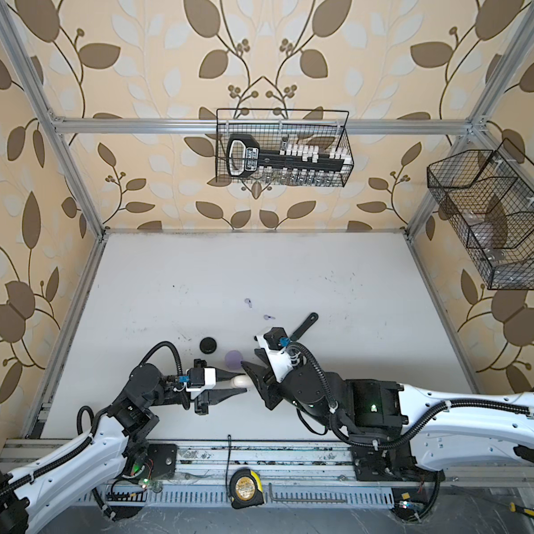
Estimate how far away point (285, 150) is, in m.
0.834
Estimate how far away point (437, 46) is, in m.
0.798
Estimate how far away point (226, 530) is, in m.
0.679
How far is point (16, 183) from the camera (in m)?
0.819
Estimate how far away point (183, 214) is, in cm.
120.6
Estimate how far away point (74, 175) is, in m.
1.055
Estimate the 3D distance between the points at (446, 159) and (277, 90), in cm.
47.3
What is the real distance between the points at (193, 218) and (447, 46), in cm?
86.7
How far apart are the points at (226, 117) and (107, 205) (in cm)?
54.1
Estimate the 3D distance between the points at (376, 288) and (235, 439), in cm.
63.7
